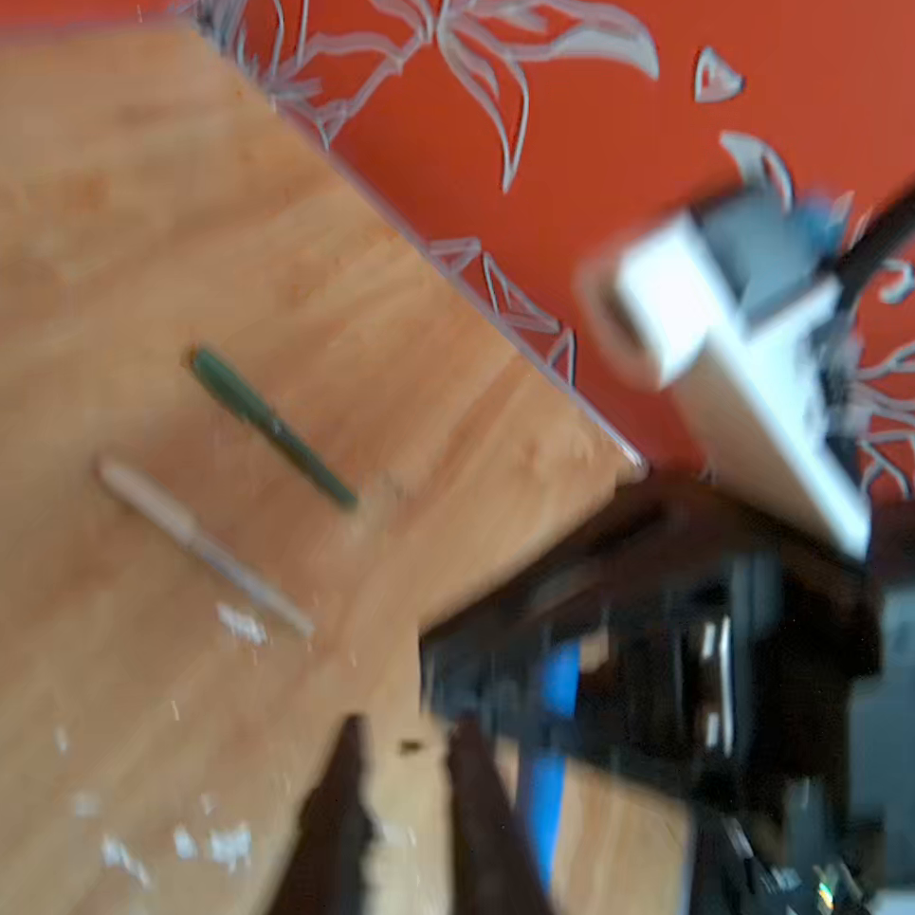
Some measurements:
Would tapping the green pen located at (274, 428) from the right move it closer to the middle of the image?
A) yes B) no
B
Starting from the middle of the photo, should the arm slide left or right to avoid the green pen located at (274, 428)?
A) left B) right
B
